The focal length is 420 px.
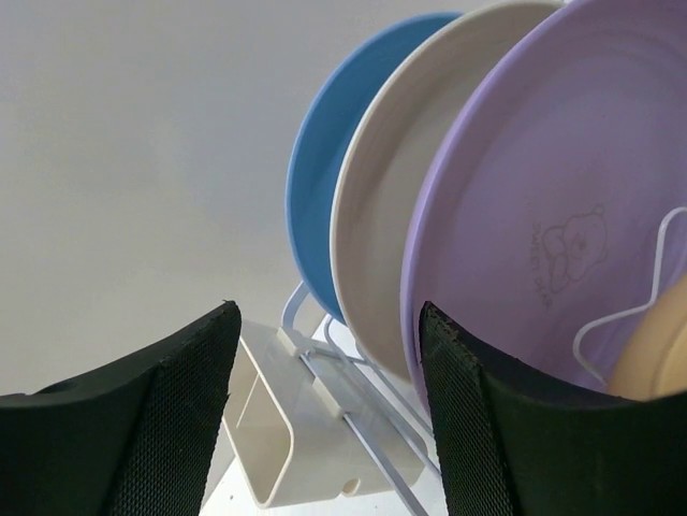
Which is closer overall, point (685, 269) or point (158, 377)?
point (158, 377)

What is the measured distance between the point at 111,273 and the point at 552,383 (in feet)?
1.111

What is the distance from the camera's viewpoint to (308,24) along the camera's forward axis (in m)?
0.357

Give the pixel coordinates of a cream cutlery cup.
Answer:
(291, 441)

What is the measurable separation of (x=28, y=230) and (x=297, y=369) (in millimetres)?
220

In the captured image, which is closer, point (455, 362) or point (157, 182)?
point (455, 362)

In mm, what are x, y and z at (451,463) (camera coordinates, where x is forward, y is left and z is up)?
(104, -27, -50)

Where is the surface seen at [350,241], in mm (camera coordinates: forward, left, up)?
(181, -3, 9)

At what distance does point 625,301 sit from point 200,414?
0.183 meters

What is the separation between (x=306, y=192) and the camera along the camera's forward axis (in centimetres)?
22.4

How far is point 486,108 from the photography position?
0.430ft

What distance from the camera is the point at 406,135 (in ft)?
0.600

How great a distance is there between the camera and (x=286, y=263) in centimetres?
41.2

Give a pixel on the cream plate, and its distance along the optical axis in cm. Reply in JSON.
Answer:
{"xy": [408, 183], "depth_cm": 19.5}

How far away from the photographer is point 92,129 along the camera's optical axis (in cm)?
30.0

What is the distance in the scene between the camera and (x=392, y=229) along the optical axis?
0.196 metres

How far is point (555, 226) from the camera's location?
0.571 ft

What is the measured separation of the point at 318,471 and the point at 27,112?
0.293 meters
